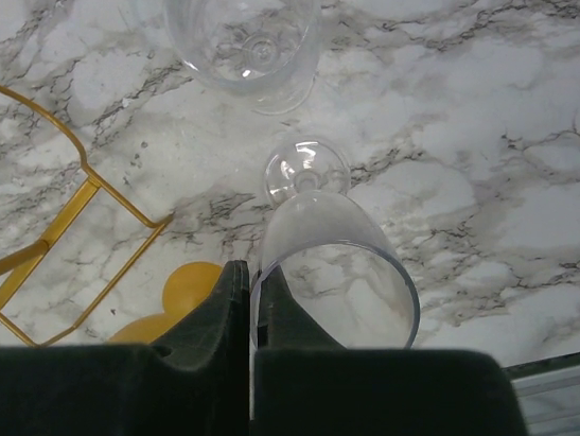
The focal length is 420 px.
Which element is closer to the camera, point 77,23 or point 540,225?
point 77,23

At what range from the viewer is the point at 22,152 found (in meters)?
0.348

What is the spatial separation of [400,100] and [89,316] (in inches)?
13.14

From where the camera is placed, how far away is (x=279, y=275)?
12.5 centimetres

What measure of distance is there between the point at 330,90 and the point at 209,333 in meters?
0.282

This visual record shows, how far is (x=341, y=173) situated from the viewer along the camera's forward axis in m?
0.343

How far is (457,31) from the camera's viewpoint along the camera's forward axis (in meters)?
0.319

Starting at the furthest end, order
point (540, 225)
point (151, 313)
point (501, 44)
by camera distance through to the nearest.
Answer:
point (151, 313) > point (540, 225) > point (501, 44)

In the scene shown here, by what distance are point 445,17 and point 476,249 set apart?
0.187 m

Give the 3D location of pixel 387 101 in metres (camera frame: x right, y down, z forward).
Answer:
(0.077, -0.092, 0.331)

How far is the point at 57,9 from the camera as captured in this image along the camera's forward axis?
32.4cm

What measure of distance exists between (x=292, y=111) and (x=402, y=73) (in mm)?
91

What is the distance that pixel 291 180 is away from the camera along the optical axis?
1.133ft

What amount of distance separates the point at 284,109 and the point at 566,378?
1.122 ft

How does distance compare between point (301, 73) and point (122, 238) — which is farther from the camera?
point (122, 238)

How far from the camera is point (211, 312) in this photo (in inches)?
3.73

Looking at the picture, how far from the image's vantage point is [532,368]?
0.375 meters

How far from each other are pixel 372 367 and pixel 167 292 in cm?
36.0

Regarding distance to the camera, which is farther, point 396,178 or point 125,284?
point 125,284

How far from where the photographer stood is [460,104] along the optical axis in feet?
1.083

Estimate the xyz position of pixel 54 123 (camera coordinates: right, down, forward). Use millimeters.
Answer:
(-195, -78, 334)

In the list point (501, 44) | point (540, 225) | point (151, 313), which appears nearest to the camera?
point (501, 44)

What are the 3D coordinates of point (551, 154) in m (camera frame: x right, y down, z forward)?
(0.208, -0.051, 0.336)
